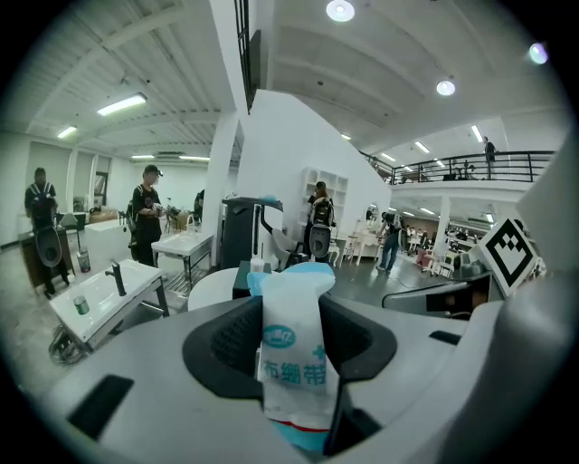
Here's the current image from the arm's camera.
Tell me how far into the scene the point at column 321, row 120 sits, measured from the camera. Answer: Maybe 277.0 cm.
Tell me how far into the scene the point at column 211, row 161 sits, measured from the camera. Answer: Maybe 172.6 cm.
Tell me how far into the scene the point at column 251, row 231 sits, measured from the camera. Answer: Maybe 151.5 cm.
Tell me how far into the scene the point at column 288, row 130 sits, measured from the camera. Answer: Maybe 270.0 cm.
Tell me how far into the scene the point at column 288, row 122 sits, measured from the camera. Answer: Maybe 267.0 cm.
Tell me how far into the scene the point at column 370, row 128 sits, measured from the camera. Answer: Maybe 504.3 cm.
